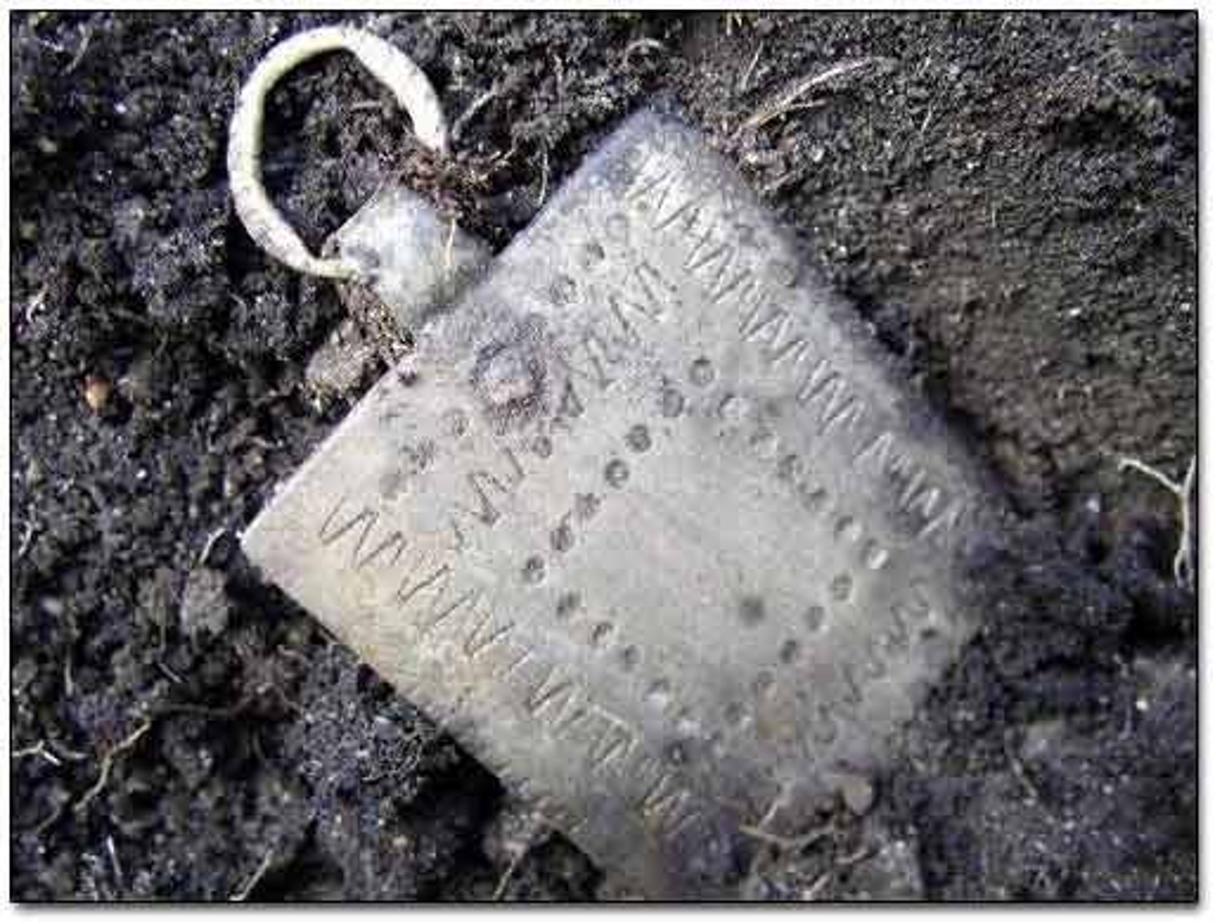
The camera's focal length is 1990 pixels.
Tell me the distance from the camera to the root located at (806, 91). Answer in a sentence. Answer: The camera is 0.139 meters from the root located at (806, 91).
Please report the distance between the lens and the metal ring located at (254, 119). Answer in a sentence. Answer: I'd say 0.136 meters.
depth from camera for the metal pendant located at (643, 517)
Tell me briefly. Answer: Maybe 0.137 meters.
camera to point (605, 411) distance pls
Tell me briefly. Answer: 0.136 meters from the camera.
